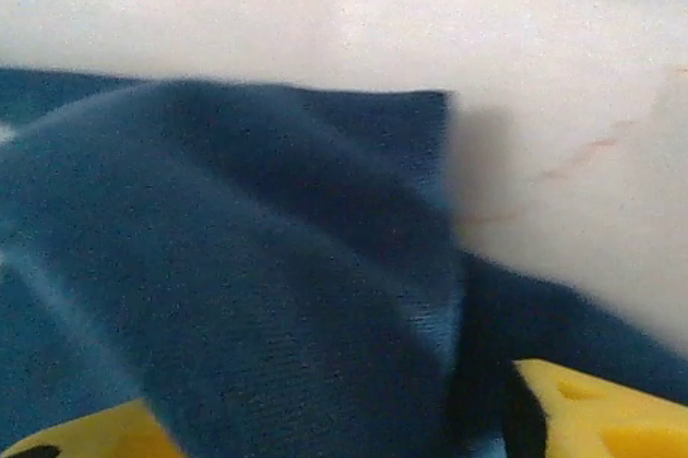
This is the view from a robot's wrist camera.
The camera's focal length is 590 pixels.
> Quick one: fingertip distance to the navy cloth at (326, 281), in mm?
25 millimetres
